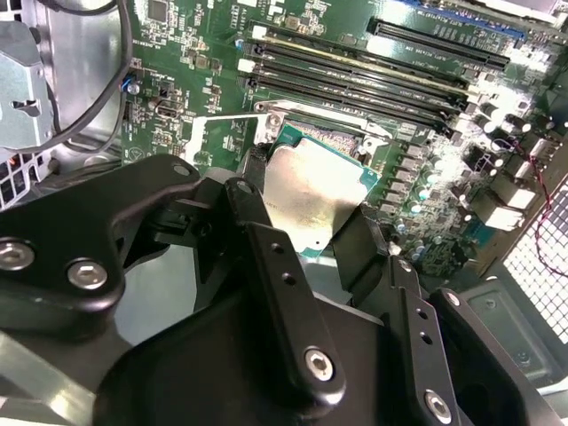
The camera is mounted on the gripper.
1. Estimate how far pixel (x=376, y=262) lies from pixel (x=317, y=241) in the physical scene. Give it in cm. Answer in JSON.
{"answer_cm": 3.5}
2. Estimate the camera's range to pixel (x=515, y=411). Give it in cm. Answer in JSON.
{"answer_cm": 8.4}
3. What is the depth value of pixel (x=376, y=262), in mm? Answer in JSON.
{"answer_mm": 128}
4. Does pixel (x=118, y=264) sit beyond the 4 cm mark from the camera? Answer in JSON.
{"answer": true}
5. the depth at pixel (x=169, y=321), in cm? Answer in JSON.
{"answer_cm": 22.7}
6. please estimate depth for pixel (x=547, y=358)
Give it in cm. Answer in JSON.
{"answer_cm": 21.6}
